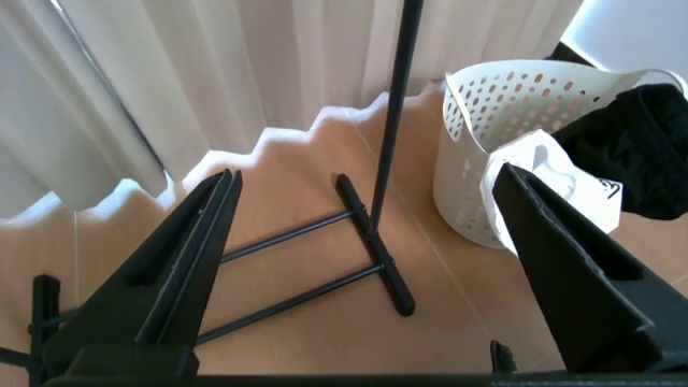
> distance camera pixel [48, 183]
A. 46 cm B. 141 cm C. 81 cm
C
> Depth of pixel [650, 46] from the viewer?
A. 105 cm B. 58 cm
A
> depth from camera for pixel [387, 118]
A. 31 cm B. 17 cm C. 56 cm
C
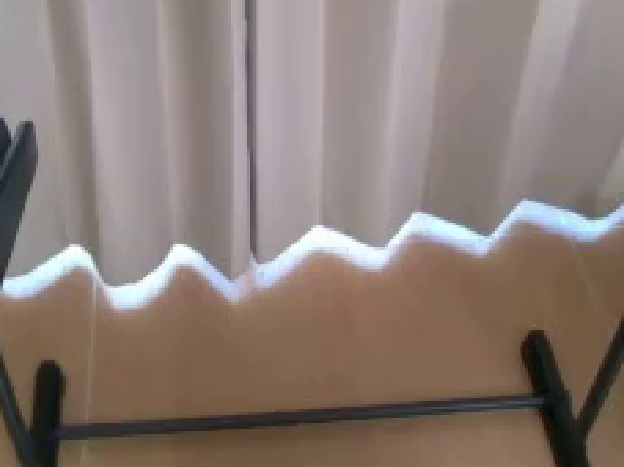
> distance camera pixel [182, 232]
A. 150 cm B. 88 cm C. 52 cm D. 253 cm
A
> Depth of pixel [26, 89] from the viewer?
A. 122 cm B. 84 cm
A
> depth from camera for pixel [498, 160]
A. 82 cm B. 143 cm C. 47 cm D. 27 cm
B
